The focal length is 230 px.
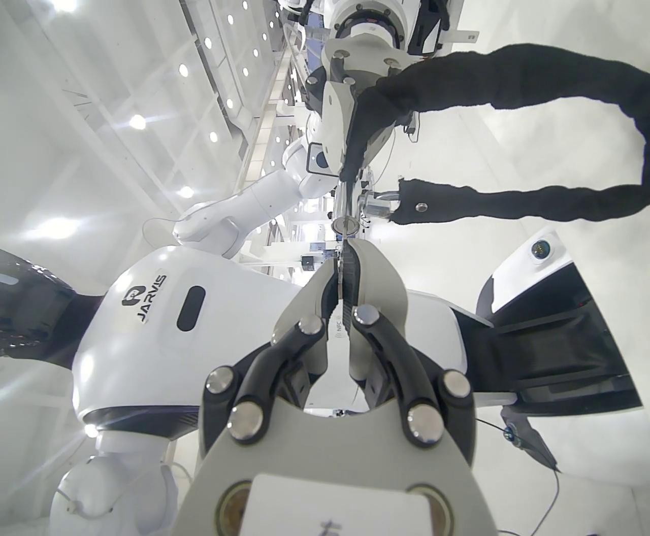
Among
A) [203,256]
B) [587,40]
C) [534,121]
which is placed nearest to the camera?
[587,40]

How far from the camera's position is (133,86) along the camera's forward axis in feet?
9.335

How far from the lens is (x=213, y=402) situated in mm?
65

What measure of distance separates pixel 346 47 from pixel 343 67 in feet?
0.091

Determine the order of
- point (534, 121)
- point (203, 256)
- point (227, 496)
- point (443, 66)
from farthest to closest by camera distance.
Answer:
point (203, 256), point (534, 121), point (443, 66), point (227, 496)

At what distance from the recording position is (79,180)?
87.48 inches

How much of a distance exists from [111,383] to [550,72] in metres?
0.457

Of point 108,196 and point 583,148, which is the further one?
point 108,196

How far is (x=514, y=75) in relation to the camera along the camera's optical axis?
0.423 ft

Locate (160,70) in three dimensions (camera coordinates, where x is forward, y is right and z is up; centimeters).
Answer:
(317.3, -256.9, 252.4)

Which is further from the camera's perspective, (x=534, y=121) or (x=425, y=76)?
(x=534, y=121)

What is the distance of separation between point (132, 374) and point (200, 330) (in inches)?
2.83

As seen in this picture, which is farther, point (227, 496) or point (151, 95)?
point (151, 95)

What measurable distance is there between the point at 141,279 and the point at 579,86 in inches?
17.94

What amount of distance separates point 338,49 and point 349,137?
7.8cm

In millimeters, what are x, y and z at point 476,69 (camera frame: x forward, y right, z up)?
(127, 74, 101)

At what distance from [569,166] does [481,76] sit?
221 mm

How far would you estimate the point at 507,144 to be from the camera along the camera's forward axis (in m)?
0.348

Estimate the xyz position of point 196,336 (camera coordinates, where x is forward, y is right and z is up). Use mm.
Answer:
(290, -189, -110)

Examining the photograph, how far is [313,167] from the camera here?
30.6cm

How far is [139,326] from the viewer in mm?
266

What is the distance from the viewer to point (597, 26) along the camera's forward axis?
220 millimetres

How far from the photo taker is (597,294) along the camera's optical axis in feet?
0.763
